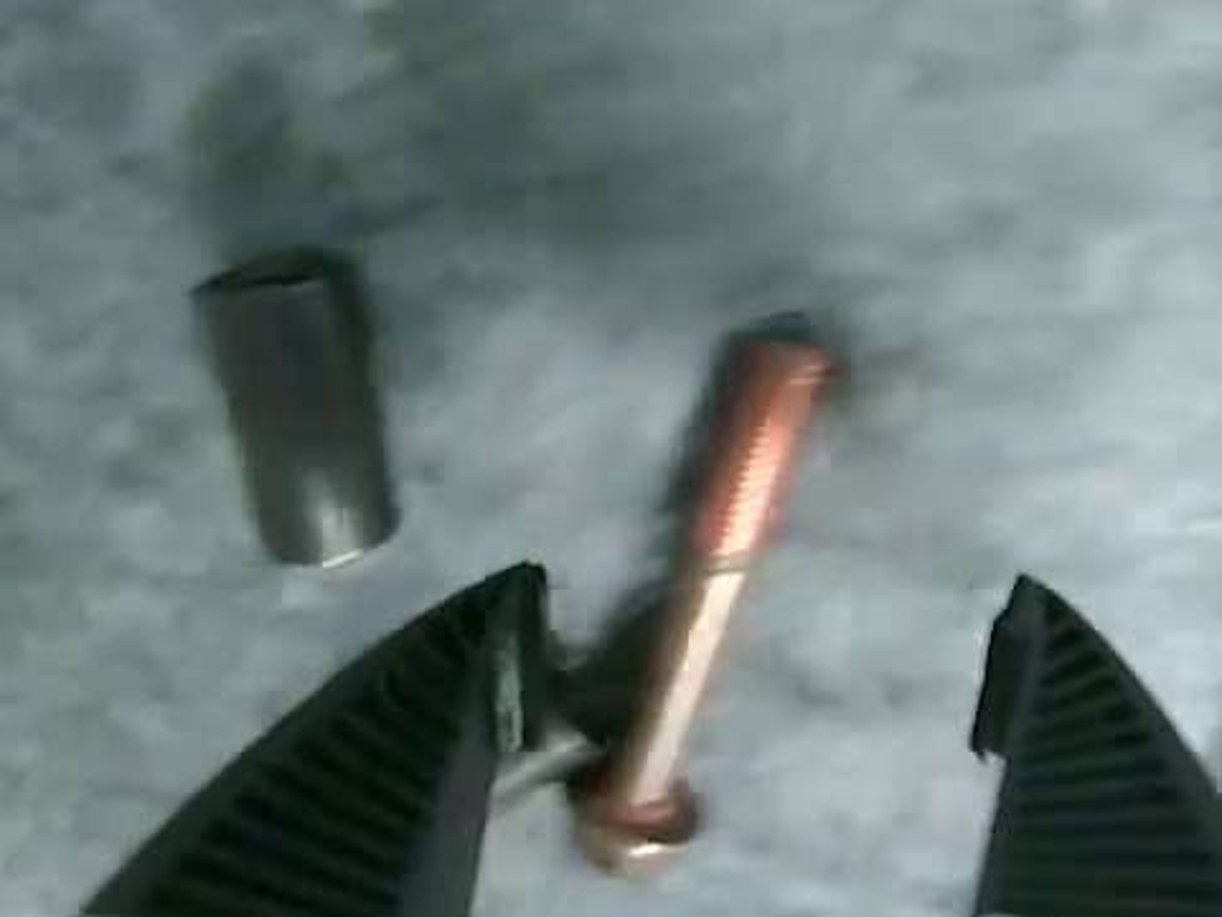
the dark sleeve span across:
1.7 centimetres
distance camera to the dark sleeve:
13.0 centimetres
depth of the copper bolt:
13.8 centimetres
